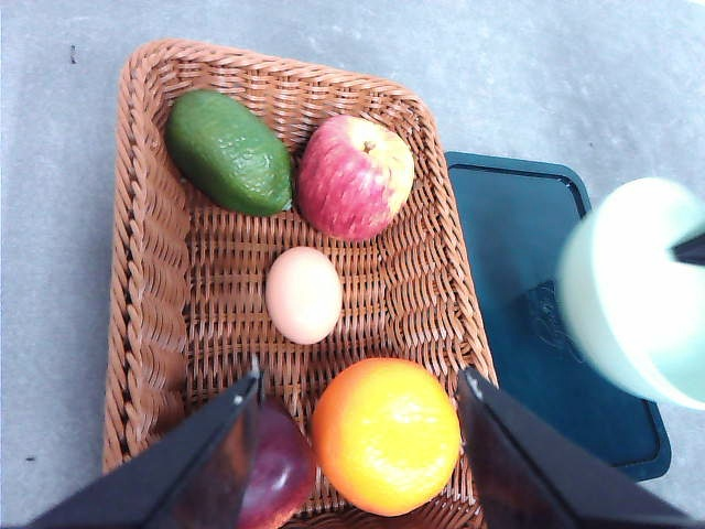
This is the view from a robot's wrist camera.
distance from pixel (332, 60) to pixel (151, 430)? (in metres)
0.325m
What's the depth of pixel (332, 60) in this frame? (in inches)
16.7in
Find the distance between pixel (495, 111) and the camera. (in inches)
19.0in
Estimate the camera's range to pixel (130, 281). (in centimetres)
23.1cm
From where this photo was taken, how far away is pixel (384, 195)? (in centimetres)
29.7cm
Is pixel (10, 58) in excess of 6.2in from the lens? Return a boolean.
true
